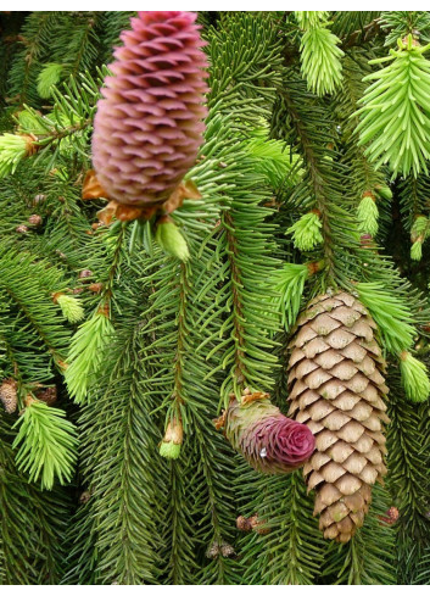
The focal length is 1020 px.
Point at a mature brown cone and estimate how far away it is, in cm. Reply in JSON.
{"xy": [340, 408], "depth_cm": 41.4}
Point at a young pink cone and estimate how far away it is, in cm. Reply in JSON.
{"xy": [151, 109], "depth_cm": 31.8}
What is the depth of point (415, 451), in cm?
49.2
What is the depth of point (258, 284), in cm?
40.0
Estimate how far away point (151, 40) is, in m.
0.32
